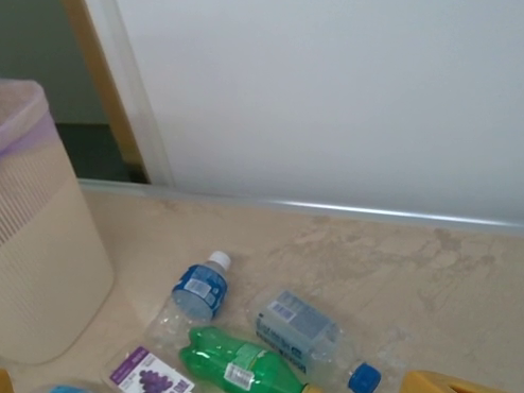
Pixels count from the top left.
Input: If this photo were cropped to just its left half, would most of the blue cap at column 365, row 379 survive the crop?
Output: No.
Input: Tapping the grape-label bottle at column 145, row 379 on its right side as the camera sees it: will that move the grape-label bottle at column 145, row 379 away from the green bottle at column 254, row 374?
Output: Yes.
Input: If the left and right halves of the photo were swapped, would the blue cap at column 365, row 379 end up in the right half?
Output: No.
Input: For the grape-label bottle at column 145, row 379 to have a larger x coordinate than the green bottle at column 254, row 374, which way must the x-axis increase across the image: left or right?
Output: Left.
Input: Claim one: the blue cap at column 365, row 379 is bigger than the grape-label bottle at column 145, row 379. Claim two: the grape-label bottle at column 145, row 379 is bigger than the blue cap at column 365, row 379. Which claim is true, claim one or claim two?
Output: Claim two.
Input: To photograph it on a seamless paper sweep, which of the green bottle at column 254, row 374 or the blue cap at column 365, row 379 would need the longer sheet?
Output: The green bottle.
